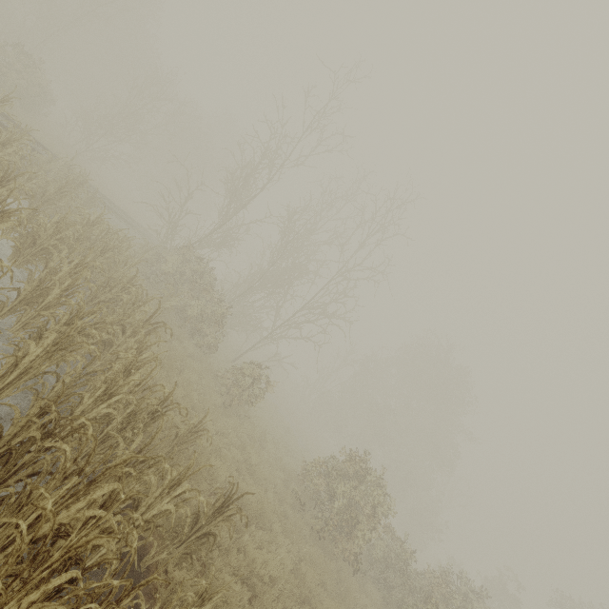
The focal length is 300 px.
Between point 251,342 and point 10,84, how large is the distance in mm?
26817

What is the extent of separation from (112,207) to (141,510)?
2036cm

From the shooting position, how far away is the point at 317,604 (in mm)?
7270

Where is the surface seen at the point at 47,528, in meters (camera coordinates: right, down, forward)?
(-2.42, 2.11, 2.86)

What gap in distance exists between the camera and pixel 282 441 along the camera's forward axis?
53.6 feet

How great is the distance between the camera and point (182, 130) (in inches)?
966

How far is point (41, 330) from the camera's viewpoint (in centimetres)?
496

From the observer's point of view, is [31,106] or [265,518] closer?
[265,518]

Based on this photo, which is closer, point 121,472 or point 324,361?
point 121,472

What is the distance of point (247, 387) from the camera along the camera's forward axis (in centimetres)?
1325

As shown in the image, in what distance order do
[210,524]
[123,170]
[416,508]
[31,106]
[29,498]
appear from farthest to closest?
[123,170] > [416,508] > [31,106] > [210,524] > [29,498]

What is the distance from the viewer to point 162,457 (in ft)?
13.4

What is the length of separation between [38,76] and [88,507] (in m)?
23.1

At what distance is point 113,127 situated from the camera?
807 inches

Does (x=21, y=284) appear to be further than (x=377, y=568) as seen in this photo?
No

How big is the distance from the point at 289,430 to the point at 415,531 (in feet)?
70.8

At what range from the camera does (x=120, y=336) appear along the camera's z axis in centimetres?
686

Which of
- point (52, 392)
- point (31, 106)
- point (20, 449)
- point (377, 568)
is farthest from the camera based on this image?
point (31, 106)

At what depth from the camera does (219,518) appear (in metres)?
4.98

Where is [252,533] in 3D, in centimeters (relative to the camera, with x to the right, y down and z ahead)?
(-125, 553, 736)
